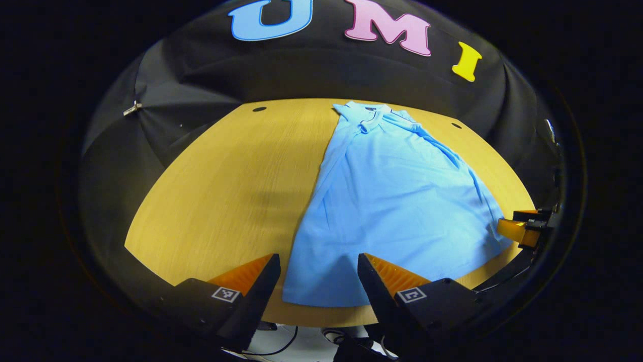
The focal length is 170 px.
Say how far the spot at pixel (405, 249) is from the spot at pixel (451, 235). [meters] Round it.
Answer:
0.08 m or so.
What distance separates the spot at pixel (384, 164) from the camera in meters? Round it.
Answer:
0.27 m from the camera.
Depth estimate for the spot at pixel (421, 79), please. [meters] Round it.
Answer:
0.44 m from the camera.
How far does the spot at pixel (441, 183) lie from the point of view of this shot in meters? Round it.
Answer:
0.24 m.
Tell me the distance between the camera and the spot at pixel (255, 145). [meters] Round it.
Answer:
Looks like 0.33 m.
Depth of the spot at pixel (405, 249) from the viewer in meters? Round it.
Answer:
Its depth is about 0.16 m.
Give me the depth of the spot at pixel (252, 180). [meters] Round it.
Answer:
The camera is 0.25 m from the spot at pixel (252, 180).
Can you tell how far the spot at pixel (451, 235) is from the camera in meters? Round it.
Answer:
The depth is 0.16 m.
